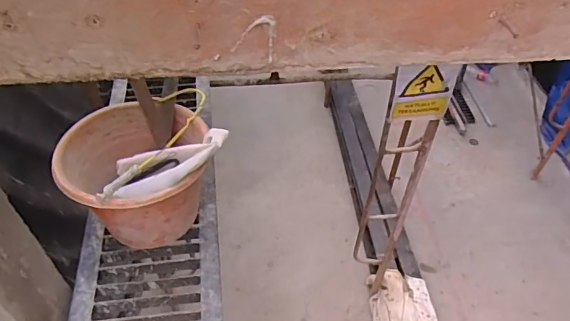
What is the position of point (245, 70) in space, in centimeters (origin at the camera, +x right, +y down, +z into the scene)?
(-3.4, -7.7, 40.1)

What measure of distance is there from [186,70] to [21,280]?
1.833 ft

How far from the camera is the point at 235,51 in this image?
0.387 meters

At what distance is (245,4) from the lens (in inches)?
14.05

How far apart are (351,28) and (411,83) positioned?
1297 millimetres

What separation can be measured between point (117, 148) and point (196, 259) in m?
0.276

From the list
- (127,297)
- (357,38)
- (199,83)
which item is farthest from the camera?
(199,83)

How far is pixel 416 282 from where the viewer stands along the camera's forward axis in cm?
271.9

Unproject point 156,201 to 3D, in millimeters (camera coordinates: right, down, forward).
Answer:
(-214, 67, 769)

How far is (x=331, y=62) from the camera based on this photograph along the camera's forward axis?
40.5 centimetres

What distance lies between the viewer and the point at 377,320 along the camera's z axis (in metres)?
2.613

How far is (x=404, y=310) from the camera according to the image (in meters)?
2.557

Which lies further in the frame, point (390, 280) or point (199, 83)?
point (390, 280)

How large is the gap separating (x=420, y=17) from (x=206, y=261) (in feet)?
2.160

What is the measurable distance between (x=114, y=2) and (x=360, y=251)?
2706 mm

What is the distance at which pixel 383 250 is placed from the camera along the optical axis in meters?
2.778

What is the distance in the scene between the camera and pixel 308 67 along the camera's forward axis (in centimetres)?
40.7

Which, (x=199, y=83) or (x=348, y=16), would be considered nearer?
(x=348, y=16)

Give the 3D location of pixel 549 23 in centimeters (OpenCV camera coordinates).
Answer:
(22.8, -11.8, 39.8)

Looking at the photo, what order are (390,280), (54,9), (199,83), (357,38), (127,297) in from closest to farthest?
(54,9) < (357,38) < (127,297) < (199,83) < (390,280)

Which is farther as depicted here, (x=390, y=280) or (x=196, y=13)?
(x=390, y=280)

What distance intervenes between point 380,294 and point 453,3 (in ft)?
8.075

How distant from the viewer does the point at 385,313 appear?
8.423 feet
